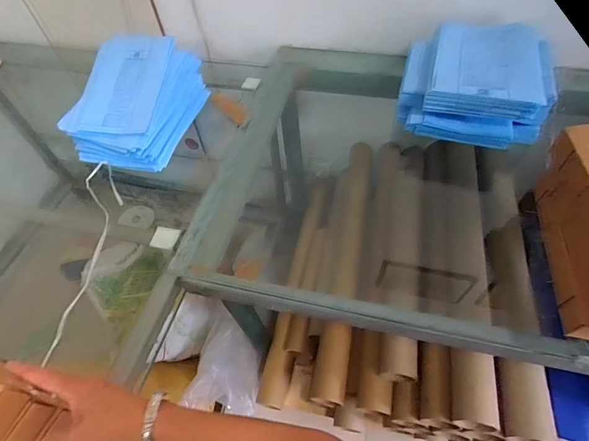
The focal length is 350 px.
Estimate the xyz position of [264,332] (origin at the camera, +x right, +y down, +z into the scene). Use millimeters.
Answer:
(-100, 374, 1169)

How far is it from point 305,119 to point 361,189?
0.415m

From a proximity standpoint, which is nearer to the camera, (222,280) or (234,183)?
(222,280)

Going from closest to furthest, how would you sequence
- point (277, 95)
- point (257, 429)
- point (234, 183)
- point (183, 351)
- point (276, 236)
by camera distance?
point (257, 429), point (234, 183), point (277, 95), point (183, 351), point (276, 236)

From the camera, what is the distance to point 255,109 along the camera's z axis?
3.029 feet

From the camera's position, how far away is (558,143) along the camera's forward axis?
24.40 inches

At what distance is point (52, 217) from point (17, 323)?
1.753 feet

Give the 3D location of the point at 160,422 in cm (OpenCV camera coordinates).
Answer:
(-15.4, 23.3, 40.4)

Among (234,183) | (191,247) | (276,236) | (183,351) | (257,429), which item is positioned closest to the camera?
(257,429)

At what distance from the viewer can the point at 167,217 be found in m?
2.001

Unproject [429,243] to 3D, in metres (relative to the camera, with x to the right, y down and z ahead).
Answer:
(0.404, 0.068, 1.049)

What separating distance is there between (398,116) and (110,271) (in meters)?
0.909

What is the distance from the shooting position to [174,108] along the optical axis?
2.921 feet

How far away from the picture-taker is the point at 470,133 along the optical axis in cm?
81.7

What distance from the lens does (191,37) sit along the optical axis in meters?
1.155

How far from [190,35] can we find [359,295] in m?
0.992

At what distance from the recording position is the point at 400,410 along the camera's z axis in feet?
2.739

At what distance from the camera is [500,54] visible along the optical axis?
781 mm

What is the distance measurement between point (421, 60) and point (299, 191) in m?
0.701

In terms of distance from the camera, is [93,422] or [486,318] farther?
[486,318]

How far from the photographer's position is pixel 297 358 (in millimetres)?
1147

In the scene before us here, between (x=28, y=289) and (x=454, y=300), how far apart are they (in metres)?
1.938

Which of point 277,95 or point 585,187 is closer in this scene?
point 585,187
